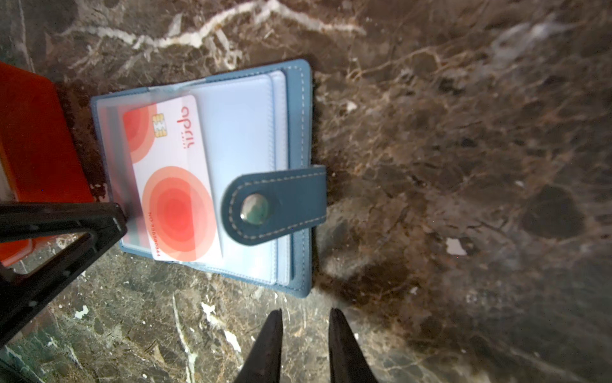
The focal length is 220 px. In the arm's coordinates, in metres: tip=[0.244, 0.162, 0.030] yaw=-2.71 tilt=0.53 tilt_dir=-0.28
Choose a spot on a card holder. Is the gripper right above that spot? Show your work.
Card holder: pixel (283, 178)
Where the gripper would land: (316, 297)
Gap right in the image ≈ -0.001 m
Gap up in the image ≈ 0.059 m
Image right, in the arm's axes = (cos(yaw), sin(yaw)) = (cos(-2.71), sin(-2.71)) = (-0.908, -0.418)
Image up, in the arm's axes = (-sin(yaw), cos(yaw)) = (0.418, -0.908)
Move = gap right × image right + gap up × image up = -0.001 × (-0.908, -0.418) + 0.059 × (0.418, -0.908) = (0.026, -0.053) m
New position = tip + move = (0.244, 0.162) + (0.026, -0.053) = (0.270, 0.109) m
Distance to move = √(0.026² + (-0.053)²) = 0.059 m
Lined up (within 0.02 m)? 0.059 ≥ 0.02, so no
